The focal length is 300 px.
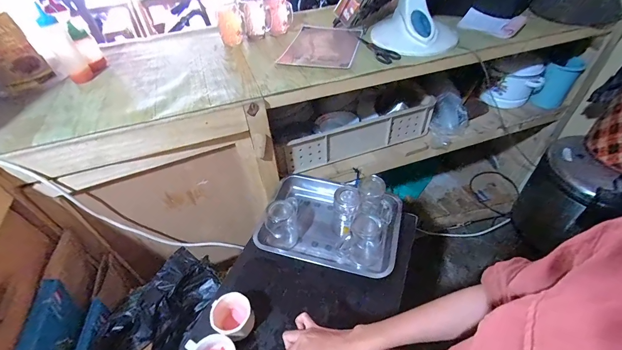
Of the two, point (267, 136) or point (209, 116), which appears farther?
point (267, 136)

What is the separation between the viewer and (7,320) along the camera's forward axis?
53.0 cm

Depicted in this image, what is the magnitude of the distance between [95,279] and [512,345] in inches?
35.27

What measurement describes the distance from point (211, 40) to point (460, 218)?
138.8cm

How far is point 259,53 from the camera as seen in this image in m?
0.916

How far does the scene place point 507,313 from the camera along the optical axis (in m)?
0.274

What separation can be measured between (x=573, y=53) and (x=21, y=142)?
173.3 centimetres

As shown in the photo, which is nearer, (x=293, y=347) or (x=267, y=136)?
(x=293, y=347)

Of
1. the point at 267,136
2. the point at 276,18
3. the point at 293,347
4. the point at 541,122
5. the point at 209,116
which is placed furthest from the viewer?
the point at 541,122

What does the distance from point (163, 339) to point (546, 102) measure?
164.8cm

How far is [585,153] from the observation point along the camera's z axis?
1011 mm

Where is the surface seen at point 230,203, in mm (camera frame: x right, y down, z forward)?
(-257, 89, 942)

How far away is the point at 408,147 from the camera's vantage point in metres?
1.067

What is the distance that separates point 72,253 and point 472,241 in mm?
1636

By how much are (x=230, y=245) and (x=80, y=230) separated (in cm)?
42.6

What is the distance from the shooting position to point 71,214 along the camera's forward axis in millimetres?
763

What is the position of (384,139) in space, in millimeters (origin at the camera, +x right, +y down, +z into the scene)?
(264, -126, 1062)

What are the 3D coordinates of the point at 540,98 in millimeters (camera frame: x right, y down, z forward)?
(982, -327, 1270)

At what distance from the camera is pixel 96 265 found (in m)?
0.786

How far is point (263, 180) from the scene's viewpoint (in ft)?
2.903

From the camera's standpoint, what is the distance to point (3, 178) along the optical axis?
635 mm

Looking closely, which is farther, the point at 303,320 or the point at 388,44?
the point at 388,44

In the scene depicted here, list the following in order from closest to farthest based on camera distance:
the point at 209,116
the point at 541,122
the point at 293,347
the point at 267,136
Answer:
the point at 293,347 → the point at 209,116 → the point at 267,136 → the point at 541,122
